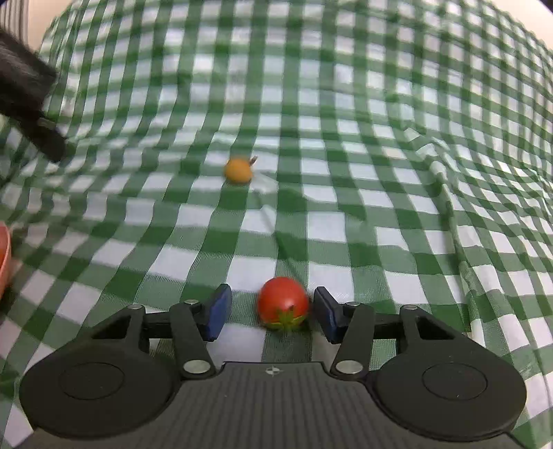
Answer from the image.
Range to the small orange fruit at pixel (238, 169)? The small orange fruit at pixel (238, 169) sits about 25.5 cm away.
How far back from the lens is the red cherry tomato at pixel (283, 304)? 13.8 cm, roughly.
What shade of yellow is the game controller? The game controller isn't yellow; it is black.
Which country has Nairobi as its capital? Nairobi is the capital of Kenya.
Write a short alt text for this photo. A game controller and two small round tomato-like items sit on a checked cloth.
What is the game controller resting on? A green and white checked cloth
